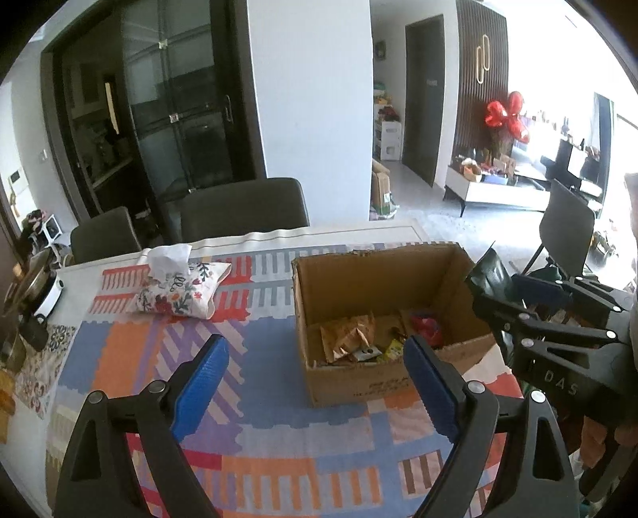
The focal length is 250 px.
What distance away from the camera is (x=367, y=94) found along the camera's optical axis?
38.86 inches

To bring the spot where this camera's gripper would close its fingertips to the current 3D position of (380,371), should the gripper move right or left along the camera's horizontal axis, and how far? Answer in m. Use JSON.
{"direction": "right", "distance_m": 0.059}

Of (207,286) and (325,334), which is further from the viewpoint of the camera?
(207,286)

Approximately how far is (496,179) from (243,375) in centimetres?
243.8

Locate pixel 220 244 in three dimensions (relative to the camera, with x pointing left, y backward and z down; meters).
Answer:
(0.243, -0.589, -0.068)

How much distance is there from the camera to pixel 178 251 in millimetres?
402

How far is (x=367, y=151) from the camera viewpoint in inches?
47.82

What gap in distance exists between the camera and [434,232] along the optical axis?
1.810 meters

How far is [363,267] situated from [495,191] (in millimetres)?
2306

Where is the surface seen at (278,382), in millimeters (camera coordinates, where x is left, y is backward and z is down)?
(54, -327, 162)

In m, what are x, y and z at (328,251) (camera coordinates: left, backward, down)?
(-0.026, -0.519, -0.041)

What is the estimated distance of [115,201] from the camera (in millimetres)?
1611

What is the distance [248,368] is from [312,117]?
116.7 centimetres

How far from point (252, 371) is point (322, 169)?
1.171 m

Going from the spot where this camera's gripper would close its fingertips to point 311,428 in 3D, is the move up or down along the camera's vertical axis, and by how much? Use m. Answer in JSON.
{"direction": "down", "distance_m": 0.173}

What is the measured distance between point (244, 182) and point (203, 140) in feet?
2.756

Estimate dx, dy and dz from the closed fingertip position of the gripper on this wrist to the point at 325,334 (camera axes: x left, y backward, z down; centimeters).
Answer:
(-1.4, -22.7, 5.9)

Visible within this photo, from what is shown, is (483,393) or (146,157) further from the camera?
(146,157)

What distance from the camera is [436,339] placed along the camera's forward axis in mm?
334

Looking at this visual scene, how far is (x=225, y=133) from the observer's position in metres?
1.126

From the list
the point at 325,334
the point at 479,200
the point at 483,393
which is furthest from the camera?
the point at 479,200

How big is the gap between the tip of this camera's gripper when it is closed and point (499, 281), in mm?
142

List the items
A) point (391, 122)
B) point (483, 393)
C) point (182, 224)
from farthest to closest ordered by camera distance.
point (391, 122) > point (182, 224) > point (483, 393)

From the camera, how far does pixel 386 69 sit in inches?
105.72

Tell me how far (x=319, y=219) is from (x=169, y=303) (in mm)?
1190

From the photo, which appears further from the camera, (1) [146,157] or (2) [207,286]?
(1) [146,157]

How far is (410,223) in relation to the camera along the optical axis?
62.0cm
